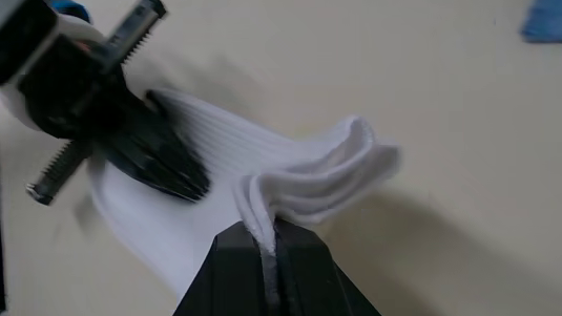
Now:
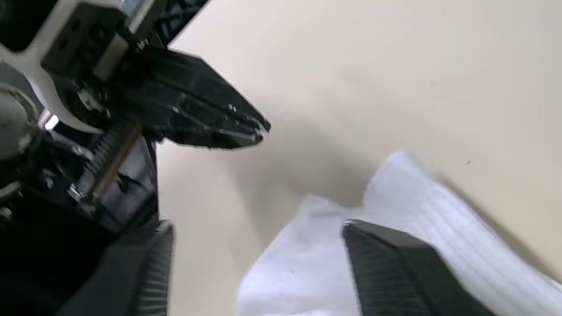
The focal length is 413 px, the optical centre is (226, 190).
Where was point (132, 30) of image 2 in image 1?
moved
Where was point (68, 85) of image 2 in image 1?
moved
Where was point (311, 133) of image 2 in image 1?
hidden
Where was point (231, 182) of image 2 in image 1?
hidden
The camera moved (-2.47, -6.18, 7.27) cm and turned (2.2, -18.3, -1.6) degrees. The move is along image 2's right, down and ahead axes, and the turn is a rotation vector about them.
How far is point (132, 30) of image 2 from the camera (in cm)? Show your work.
Same point in image 1: it moved, so can't triangulate
Depth ≈ 16.8 cm
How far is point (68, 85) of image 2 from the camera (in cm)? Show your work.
Same point in image 1: it moved, so can't triangulate
Depth ≈ 17.1 cm
